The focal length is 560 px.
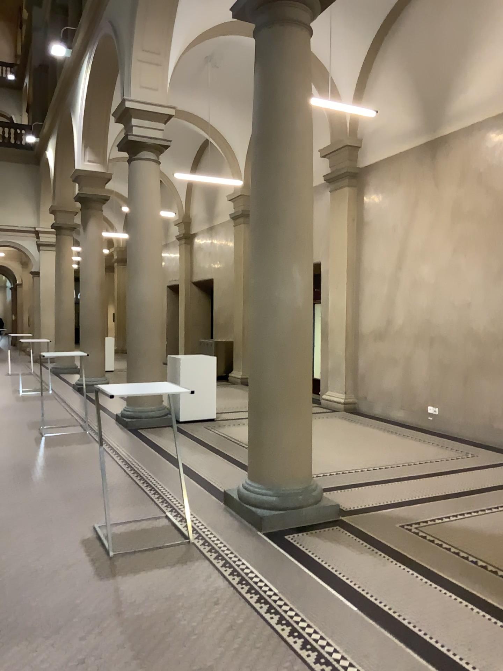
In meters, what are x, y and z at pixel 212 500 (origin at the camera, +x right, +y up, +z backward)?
(-0.33, -1.48, -4.82)

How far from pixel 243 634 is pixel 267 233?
2.81m

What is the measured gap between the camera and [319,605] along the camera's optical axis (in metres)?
3.14

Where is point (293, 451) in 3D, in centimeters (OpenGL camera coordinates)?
(34, -97, -445)

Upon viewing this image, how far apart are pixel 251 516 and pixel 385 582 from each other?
1210mm

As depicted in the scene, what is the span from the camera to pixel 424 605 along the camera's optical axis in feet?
10.3

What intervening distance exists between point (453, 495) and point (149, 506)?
2637 millimetres

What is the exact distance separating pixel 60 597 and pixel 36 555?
64cm

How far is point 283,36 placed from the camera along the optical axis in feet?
14.5

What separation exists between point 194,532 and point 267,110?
3315 mm

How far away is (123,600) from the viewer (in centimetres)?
319

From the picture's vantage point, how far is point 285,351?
442cm

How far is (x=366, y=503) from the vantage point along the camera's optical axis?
15.7ft

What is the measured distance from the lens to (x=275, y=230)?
4430 mm

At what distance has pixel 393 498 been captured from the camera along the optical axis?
4883 millimetres

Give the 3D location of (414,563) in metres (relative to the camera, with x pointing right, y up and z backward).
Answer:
(1.08, -1.55, -3.70)

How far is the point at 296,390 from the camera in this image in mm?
4430
